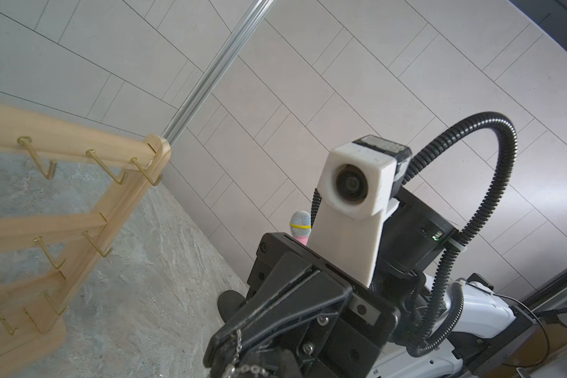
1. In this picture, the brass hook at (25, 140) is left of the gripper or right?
Left.
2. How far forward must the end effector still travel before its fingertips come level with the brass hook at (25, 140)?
It's 8.3 cm.
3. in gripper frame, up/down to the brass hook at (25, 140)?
Moving 6.1 cm up aligns it.
